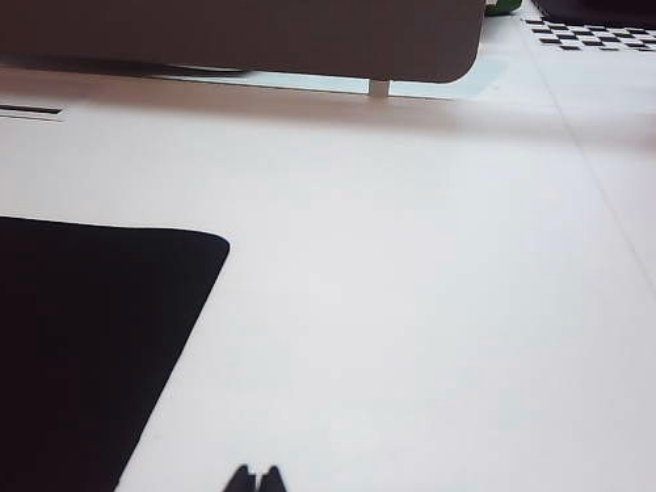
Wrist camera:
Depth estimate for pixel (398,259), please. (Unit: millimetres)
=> Approx. 408 mm.
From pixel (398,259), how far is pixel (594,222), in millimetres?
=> Approx. 168 mm.
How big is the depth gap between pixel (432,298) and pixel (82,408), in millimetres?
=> Approx. 91 mm.
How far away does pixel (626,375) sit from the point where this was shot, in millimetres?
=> Approx. 320 mm.
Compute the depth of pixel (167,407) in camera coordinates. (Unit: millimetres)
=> Approx. 288 mm.
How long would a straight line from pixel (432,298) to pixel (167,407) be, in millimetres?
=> Approx. 172 mm.
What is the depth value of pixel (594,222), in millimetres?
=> Approx. 463 mm.
